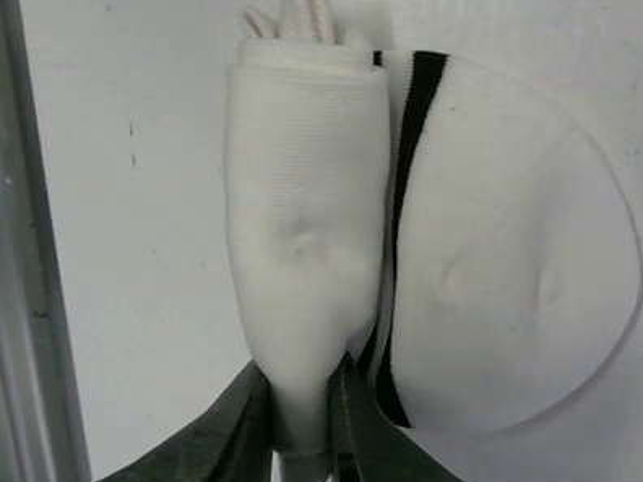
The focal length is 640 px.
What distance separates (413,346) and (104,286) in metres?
0.10

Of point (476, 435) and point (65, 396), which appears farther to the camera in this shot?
point (65, 396)

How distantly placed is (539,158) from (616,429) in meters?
0.06

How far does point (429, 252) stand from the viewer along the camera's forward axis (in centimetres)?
13.3

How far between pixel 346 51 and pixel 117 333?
11.2 cm

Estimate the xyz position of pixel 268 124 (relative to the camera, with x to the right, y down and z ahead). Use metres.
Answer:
(-0.010, -0.021, 0.118)

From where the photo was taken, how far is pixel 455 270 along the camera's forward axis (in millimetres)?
132

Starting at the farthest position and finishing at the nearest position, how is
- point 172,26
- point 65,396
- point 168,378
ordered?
point 65,396 → point 168,378 → point 172,26

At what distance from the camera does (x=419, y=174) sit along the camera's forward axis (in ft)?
0.43

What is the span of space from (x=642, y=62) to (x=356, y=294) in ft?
0.21

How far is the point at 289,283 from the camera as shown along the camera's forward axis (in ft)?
0.40

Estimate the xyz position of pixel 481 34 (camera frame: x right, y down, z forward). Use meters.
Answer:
(0.030, -0.039, 0.124)

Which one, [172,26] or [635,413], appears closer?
[635,413]

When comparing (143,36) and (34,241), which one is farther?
(34,241)

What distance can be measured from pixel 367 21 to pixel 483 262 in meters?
0.05

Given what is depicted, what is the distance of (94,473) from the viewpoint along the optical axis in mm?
207

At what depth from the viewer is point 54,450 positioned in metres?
0.21

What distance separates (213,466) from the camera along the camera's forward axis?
83 mm

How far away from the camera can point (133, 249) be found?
6.89 inches

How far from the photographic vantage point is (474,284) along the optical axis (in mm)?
131

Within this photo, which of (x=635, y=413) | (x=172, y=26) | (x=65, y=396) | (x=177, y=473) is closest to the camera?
(x=177, y=473)

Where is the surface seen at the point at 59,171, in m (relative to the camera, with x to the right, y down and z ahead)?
(-0.073, -0.019, 0.180)

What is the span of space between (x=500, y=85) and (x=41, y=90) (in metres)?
0.12
